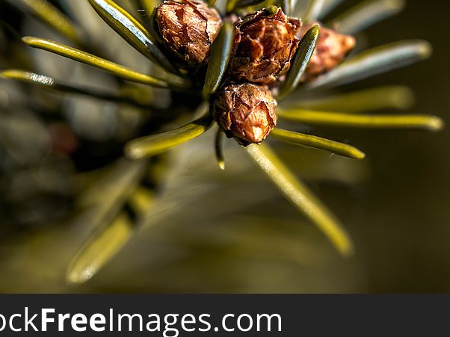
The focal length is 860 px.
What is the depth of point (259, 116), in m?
0.063
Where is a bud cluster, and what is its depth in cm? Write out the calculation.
Pixel: (247, 59)
Endpoints: (158, 31), (315, 77)
Size in the image = sqrt((315 - 158)^2 + (77 - 31)^2) = 164 px
Real size ≈ 1.2 cm
Distance from the camera = focal length * real size / size in the image = 860 * 1.2 / 164 = 6.3 cm
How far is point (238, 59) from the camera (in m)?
0.063
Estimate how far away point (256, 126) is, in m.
0.062
